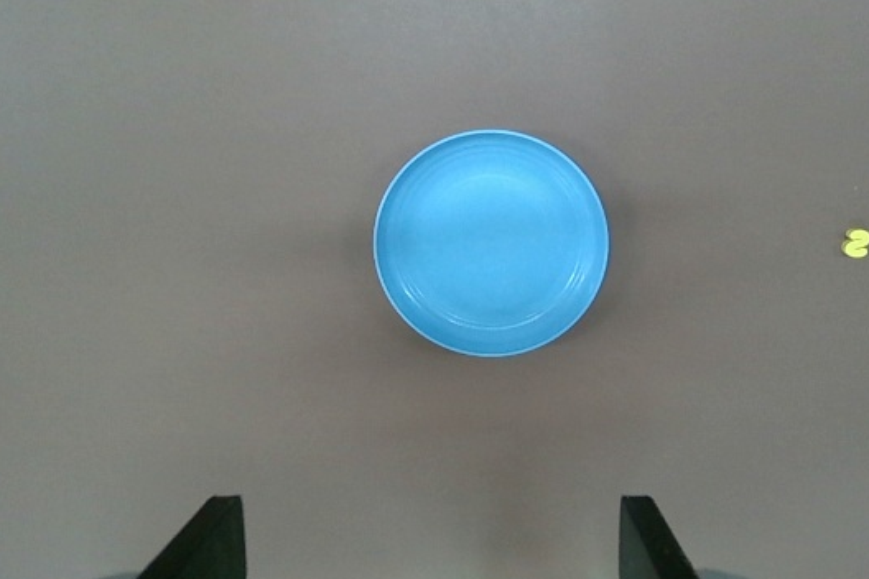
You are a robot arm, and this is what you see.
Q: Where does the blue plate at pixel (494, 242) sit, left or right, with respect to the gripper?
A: Right.
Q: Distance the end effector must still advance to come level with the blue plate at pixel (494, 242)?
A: Roughly 0.395 meters.
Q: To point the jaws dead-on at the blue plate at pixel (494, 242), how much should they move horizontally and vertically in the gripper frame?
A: 0.027 meters to the right, then 0.050 meters up.
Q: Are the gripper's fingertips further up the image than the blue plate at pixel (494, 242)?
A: No.
